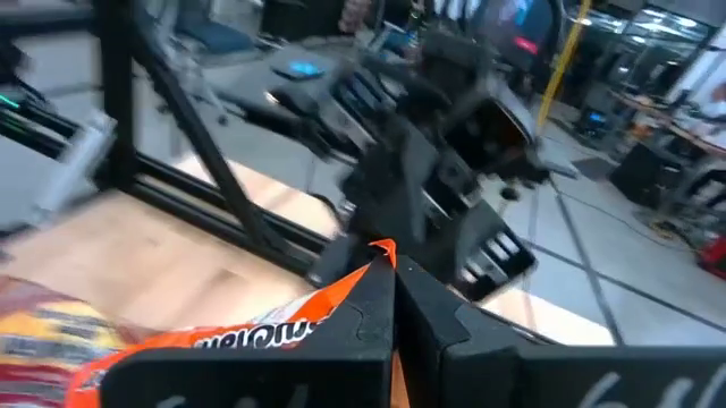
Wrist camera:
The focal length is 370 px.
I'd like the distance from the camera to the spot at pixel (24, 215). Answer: About 41.8 cm
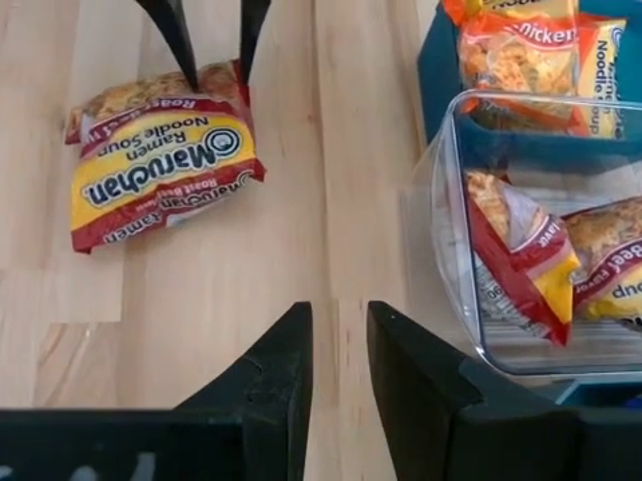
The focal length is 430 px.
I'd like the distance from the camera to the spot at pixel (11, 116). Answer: About 29.0 cm
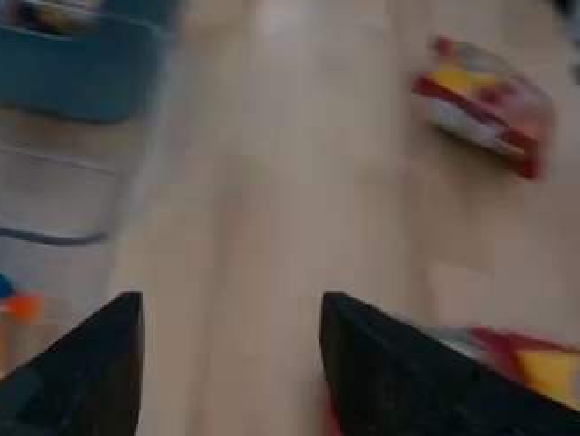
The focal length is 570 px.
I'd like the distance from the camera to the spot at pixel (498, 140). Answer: About 43.2 cm
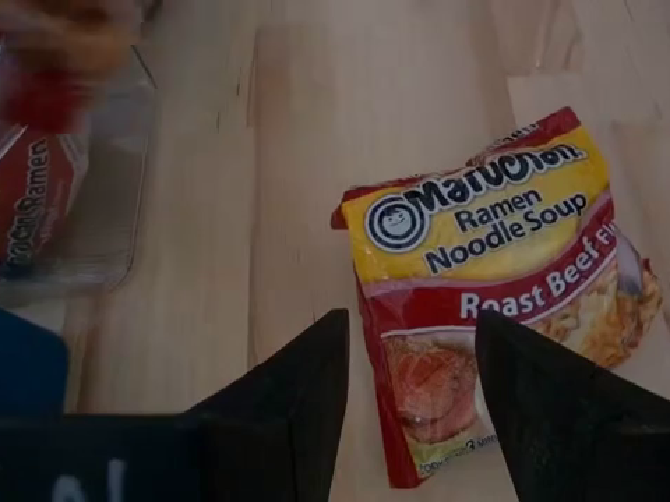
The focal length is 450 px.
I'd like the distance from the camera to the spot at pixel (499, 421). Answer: About 8.8 cm
